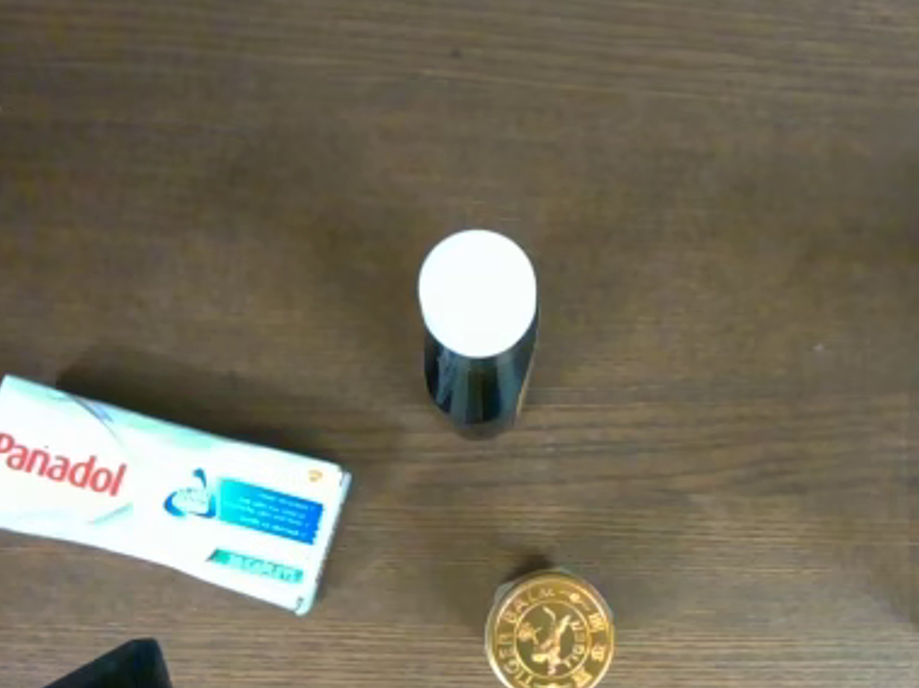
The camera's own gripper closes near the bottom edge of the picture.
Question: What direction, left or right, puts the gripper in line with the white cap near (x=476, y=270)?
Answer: left

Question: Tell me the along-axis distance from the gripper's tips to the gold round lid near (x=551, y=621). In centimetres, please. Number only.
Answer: 11.8

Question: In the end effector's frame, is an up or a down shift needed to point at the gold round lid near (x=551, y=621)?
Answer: down

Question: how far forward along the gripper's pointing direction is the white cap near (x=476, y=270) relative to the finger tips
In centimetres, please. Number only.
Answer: 12.5

